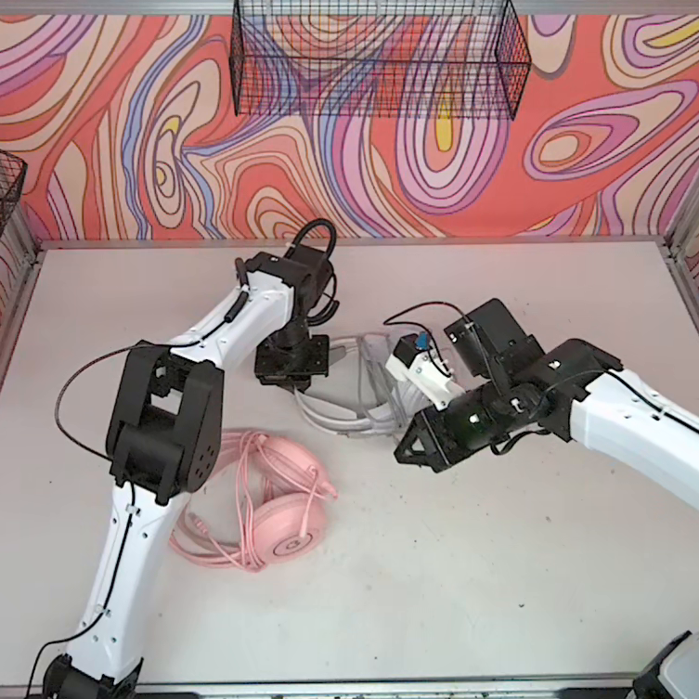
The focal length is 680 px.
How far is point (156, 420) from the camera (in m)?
0.635
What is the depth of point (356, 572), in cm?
85.9
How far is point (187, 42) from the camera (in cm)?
100.0
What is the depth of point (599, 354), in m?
0.604
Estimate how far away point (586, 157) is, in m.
1.167
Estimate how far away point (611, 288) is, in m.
1.191
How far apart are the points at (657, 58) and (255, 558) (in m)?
0.928
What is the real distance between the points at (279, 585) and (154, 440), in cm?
33.7
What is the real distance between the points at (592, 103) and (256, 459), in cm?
76.5
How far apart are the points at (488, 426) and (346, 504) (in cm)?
30.5
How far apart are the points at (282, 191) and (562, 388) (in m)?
0.739
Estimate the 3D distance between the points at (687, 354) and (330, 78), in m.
0.723
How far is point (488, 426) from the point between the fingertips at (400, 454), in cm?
14.5
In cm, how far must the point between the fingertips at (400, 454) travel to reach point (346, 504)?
16.2
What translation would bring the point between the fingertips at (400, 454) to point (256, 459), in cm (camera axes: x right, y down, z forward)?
-17.8, 2.3, 7.7
